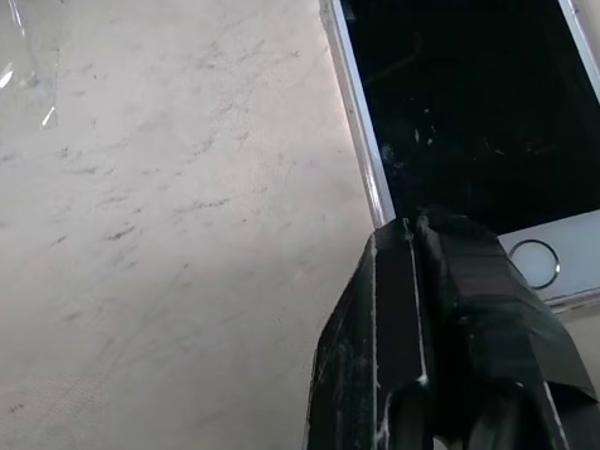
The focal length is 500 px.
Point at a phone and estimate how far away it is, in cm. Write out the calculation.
Position in the image: (483, 114)
Edge pixels: (361, 161), (593, 60)
Size in pixels = sqrt((593 - 361)^2 + (161 - 60)^2) = 253 px
True size: about 5.6 cm
Distance from the camera = focal length * true size / size in pixels = 500 * 5.6 / 253 = 11.1 cm
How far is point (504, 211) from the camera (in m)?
0.10
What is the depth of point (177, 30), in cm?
12.4
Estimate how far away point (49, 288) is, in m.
0.11
